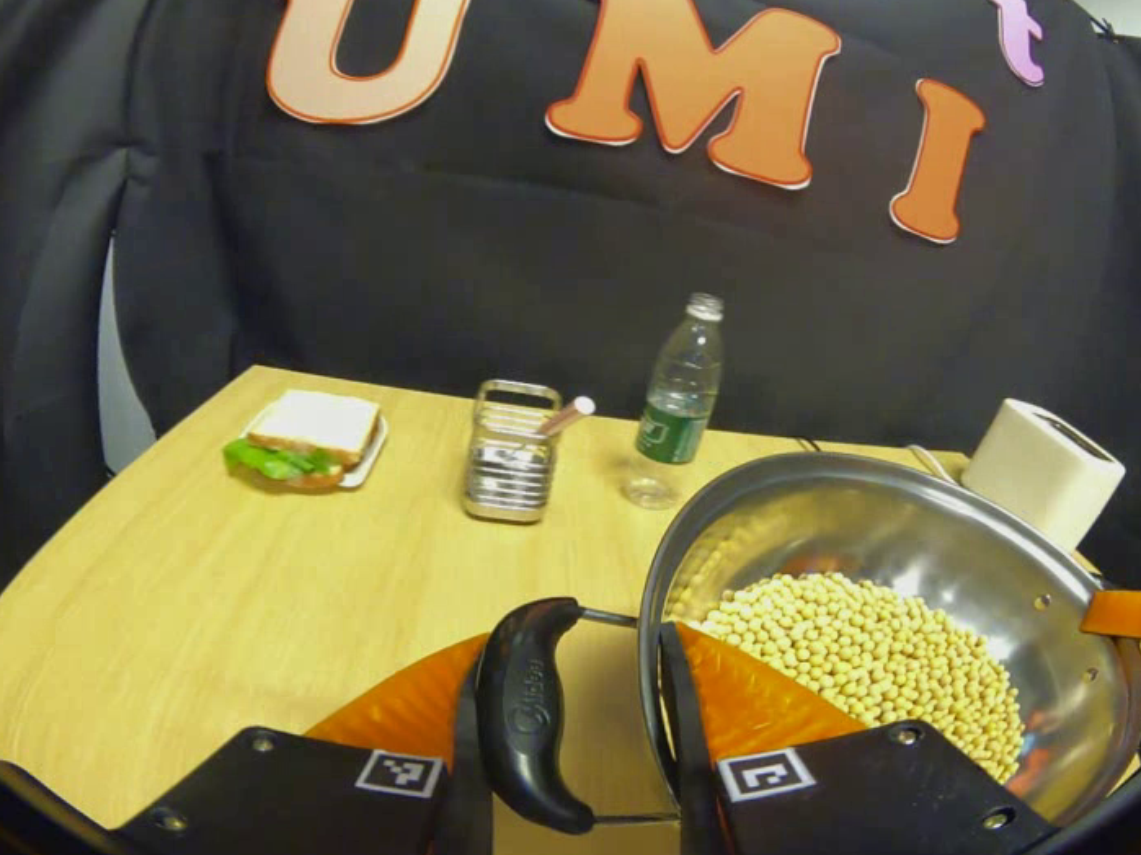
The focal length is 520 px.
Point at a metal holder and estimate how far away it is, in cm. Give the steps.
Position in the image: (510, 452)
Edge pixels: (471, 446), (553, 456)
Size in pixels = √((553 − 471)² + (456 − 446)²) = 83 px
Physical size ≈ 7.2 cm
Depth = focal length × physical size / size in pixels = 520 × 7.2 / 83 = 45.1 cm
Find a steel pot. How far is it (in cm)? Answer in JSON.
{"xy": [937, 550], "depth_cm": 23.9}
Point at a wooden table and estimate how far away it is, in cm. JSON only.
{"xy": [185, 599], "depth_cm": 25.7}
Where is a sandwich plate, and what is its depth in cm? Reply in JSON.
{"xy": [309, 438], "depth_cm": 41.1}
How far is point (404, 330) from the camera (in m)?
0.719
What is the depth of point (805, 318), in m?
0.719
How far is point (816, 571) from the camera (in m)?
0.250
